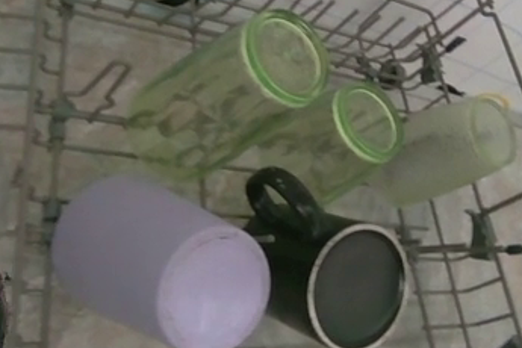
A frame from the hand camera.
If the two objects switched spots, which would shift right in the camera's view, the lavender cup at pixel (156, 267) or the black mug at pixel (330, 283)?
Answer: the lavender cup
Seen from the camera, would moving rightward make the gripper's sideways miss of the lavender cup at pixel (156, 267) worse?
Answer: yes
